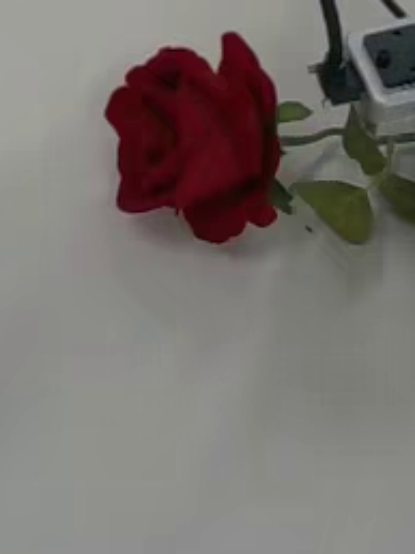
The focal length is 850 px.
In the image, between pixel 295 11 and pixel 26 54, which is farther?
pixel 295 11

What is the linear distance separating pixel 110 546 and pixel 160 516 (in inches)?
0.87

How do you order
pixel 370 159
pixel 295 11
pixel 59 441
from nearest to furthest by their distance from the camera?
pixel 59 441
pixel 370 159
pixel 295 11

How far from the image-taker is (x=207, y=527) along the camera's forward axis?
1.146 feet

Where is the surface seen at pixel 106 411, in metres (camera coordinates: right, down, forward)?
(-0.042, 0.056, 0.365)

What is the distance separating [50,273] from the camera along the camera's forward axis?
390 mm

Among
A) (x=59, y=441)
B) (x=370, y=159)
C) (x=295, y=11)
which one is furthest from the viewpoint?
(x=295, y=11)

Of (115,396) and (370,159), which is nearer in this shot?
(115,396)

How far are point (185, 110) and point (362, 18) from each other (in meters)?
0.20

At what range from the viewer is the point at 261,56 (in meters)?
0.48

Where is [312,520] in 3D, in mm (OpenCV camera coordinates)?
(44, 101, 357)

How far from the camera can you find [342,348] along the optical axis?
0.40m

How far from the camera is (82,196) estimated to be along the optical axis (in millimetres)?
413

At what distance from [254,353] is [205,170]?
0.09 m

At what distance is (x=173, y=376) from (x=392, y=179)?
166 millimetres

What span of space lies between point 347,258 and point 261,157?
3.13 inches

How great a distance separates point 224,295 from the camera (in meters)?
0.40

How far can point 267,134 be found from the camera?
0.38 m

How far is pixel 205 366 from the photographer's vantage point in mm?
381

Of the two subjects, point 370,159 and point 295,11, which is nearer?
point 370,159

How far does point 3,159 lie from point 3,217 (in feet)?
0.11

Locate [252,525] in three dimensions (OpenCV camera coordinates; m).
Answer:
(0.019, 0.101, 0.353)

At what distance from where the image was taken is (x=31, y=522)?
1.114 feet
